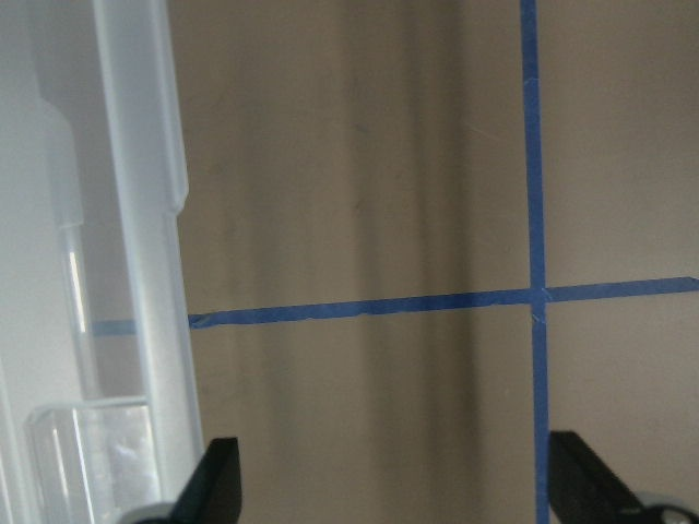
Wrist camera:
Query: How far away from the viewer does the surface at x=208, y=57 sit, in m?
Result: Around 0.308 metres
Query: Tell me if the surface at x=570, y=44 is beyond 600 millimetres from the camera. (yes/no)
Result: No
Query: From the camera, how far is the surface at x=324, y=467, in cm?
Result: Around 34.7 centimetres
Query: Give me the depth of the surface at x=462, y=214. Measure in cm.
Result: Around 32.5 centimetres
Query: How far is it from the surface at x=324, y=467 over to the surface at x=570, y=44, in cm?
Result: Around 31.6 centimetres
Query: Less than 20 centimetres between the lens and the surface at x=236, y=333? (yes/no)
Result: No
